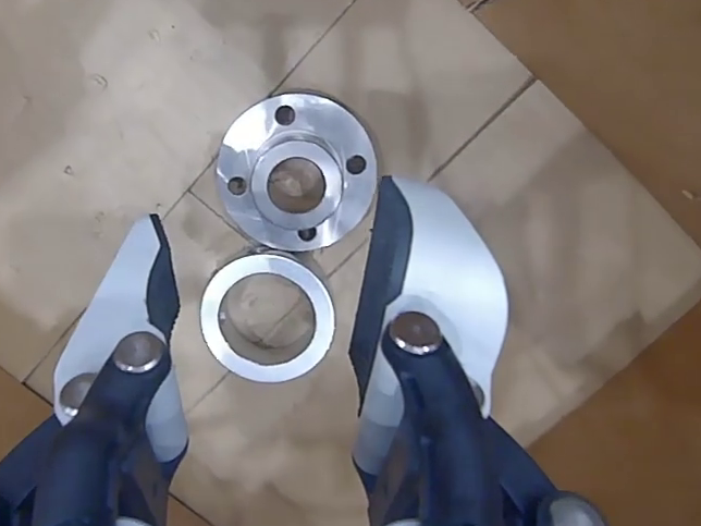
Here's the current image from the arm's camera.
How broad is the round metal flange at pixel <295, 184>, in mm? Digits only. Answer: 59
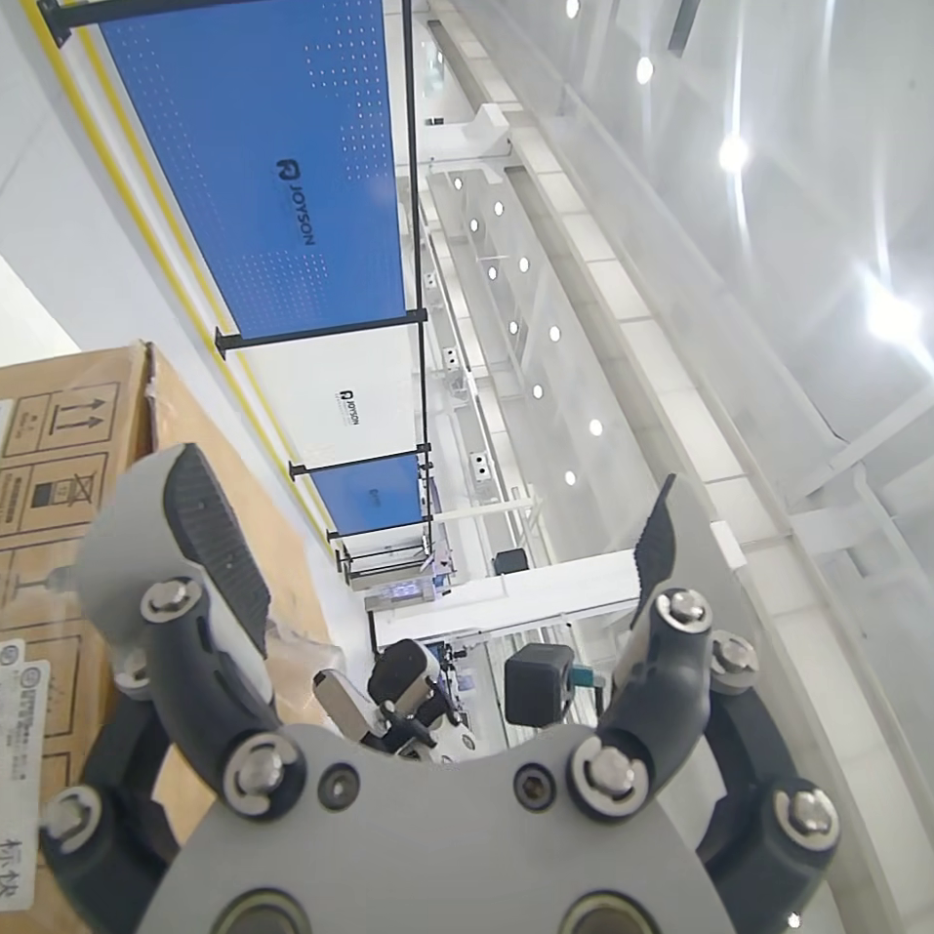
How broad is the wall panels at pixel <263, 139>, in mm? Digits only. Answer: 916
